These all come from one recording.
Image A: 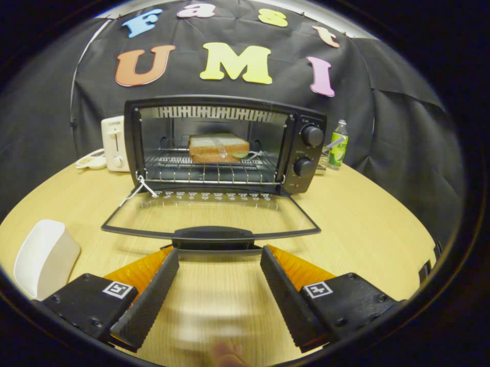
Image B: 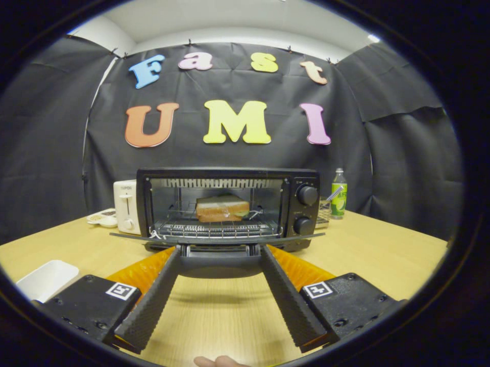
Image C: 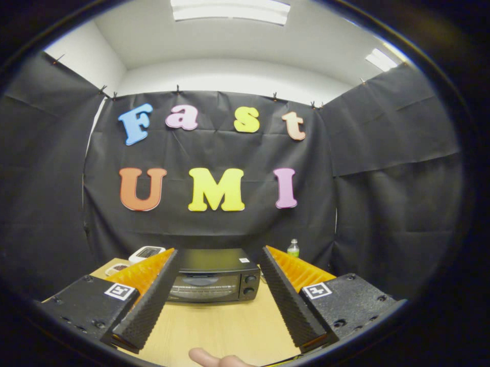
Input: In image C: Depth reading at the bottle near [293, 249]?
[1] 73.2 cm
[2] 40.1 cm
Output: 1
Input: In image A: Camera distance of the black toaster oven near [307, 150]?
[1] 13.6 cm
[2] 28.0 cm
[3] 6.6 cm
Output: 2
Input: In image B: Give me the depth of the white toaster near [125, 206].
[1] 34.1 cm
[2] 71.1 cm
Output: 1
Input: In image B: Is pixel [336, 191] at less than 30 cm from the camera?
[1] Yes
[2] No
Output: 2
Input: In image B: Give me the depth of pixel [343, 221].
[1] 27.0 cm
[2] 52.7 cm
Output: 2
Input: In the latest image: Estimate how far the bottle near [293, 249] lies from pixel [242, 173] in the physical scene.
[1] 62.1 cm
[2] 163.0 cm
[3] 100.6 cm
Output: 1
